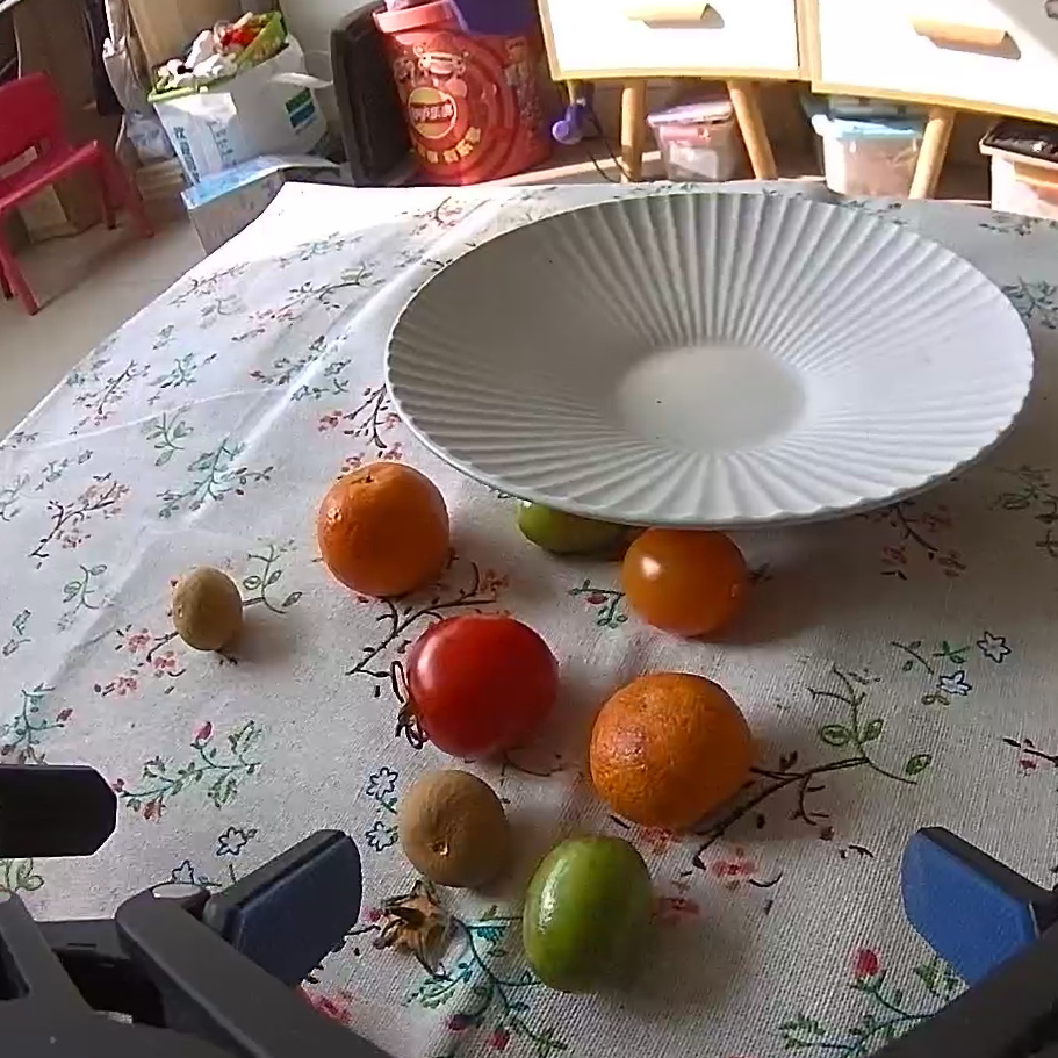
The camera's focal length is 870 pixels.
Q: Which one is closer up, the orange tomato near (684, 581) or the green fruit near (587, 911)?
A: The green fruit.
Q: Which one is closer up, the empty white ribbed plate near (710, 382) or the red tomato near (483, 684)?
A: The red tomato.
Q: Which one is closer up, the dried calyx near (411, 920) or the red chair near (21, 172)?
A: The dried calyx.
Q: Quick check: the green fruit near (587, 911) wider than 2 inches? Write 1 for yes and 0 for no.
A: 0
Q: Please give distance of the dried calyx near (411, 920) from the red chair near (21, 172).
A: 207.6 centimetres.
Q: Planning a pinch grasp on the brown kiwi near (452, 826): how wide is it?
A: 2.6 centimetres.
